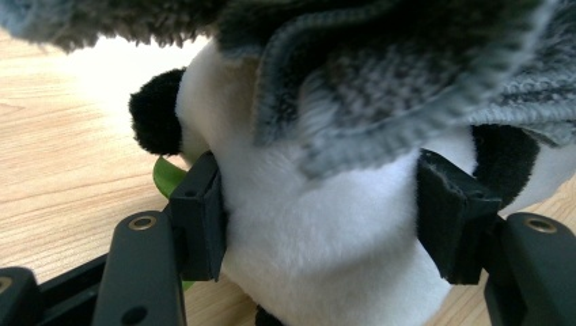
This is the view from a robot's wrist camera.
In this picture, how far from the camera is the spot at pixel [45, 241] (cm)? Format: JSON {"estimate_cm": 13.1}
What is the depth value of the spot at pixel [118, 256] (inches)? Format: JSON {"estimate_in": 2.3}
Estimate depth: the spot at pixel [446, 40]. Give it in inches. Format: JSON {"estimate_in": 3.0}
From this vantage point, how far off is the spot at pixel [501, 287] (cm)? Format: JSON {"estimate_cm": 6.4}
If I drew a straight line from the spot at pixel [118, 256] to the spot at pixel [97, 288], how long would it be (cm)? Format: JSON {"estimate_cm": 1.3}
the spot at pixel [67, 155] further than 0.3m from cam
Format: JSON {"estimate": false}
